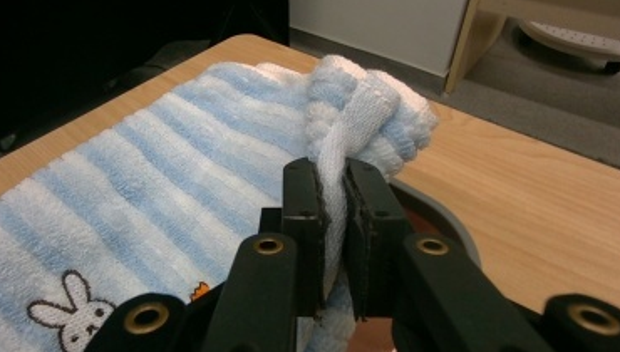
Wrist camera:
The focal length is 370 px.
> How far is the spot at (436, 181) from where the picture was taken?
29.5 cm
> How far is the spot at (160, 223) from where the picture was taken?
13.0 cm
> How far is the spot at (44, 203) from where the picture was taken?
11.9 cm
> How far is the spot at (302, 59) from where the picture was taken?
43.0 cm
> How far is the spot at (475, 29) from where the picture was taken?
124.9 cm
> How far is the spot at (594, 101) from where the picture was taken?
131.5 cm
